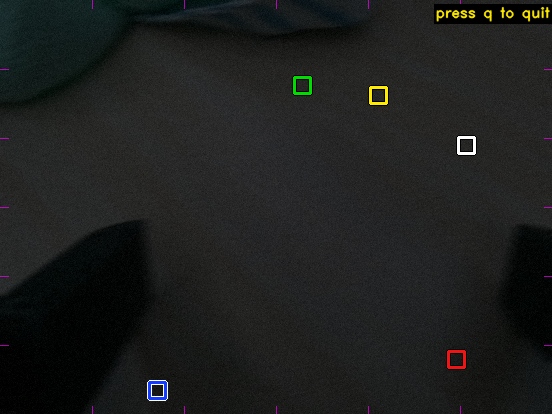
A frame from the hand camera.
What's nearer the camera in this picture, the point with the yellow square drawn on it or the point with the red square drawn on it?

The point with the red square drawn on it

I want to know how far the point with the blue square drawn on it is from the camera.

89 millimeters

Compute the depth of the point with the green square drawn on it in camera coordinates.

133 millimeters

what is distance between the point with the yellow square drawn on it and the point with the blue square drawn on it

112 millimeters

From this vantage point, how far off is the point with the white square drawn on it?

119 millimeters

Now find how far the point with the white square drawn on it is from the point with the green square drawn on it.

59 millimeters

